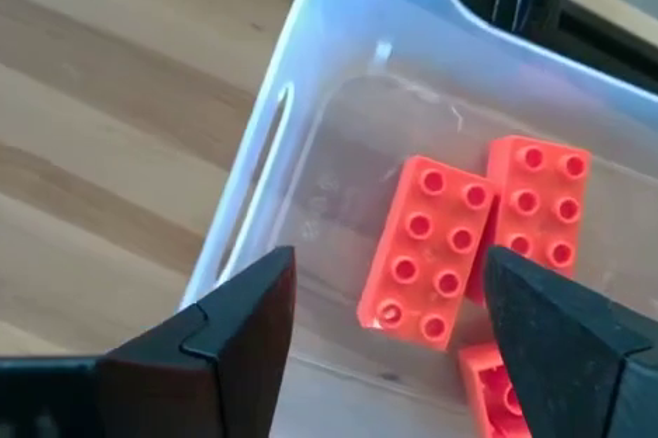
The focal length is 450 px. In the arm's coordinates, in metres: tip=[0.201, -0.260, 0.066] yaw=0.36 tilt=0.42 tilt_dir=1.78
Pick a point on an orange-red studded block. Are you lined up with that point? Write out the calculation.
Orange-red studded block: at (424, 256)
Spot straight below the gripper: (364, 242)
Offset right in the image ≈ 0.019 m
Offset up in the image ≈ -0.004 m
Image right, in the arm's axes = (cos(yaw), sin(yaw)) = (cos(0.36), sin(0.36)) = (0.936, 0.352)
Image up, in the arm's axes = (-sin(yaw), cos(yaw)) = (-0.352, 0.936)
Move = offset right × image right + offset up × image up = 0.019 × (0.936, 0.352) + (-0.004) × (-0.352, 0.936) = (0.019, 0.003) m
New position = tip + move = (0.201, -0.260) + (0.019, 0.003) = (0.220, -0.257) m
Distance to move = √(0.019² + 0.003²) = 0.019 m
Lined up (within 0.02 m)? 0.019 < 0.02, so yes
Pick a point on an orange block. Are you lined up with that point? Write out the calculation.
Orange block: at (536, 170)
Spot straight below the gripper: (364, 242)
Offset right in the image ≈ 0.061 m
Offset up in the image ≈ 0.027 m
Image right, in the arm's axes = (cos(yaw), sin(yaw)) = (cos(0.36), sin(0.36)) = (0.936, 0.352)
Image up, in the arm's axes = (-sin(yaw), cos(yaw)) = (-0.352, 0.936)
Move = offset right × image right + offset up × image up = 0.061 × (0.936, 0.352) + 0.027 × (-0.352, 0.936) = (0.048, 0.047) m
New position = tip + move = (0.201, -0.260) + (0.048, 0.047) = (0.249, -0.213) m
Distance to move = √(0.048² + 0.047²) = 0.067 m
Lined up (within 0.02 m)? 0.067 ≥ 0.02, so no
